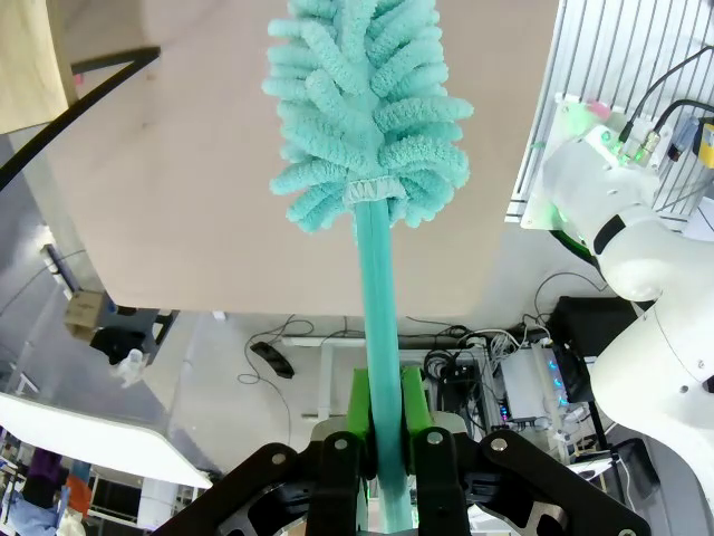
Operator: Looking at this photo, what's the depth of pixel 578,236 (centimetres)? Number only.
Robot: 58.5
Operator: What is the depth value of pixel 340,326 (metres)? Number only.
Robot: 2.114
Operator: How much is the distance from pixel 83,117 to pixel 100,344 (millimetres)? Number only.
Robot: 1443
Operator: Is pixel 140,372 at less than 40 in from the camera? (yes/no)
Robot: no
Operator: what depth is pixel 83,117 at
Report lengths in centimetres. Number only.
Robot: 37.1
